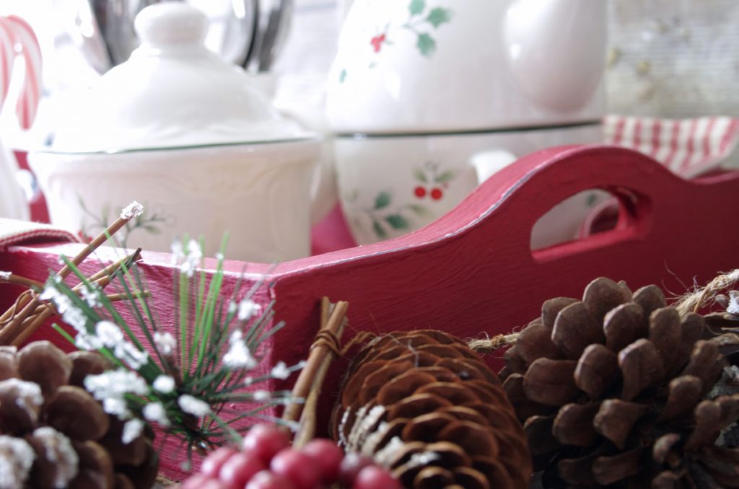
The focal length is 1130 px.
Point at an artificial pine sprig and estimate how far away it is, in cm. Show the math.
Location: (178, 353)
Opposite edges: (45, 285), (298, 401)
Size in the image = sqrt((298 - 45)^2 + (401 - 285)^2) = 278 px
True size: about 7.3 cm
Distance from the camera = focal length * true size / size in the image = 1130 * 7.3 / 278 = 29.7 cm
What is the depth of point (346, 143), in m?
0.480
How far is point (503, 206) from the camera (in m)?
0.361
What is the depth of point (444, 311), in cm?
34.1
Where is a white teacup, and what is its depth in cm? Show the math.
Location: (442, 178)
Opposite edges: (338, 184), (602, 193)
Size in the image = sqrt((602 - 338)^2 + (193 - 184)^2) = 264 px
True size: about 10.7 cm
Distance from the camera = focal length * true size / size in the image = 1130 * 10.7 / 264 = 45.8 cm
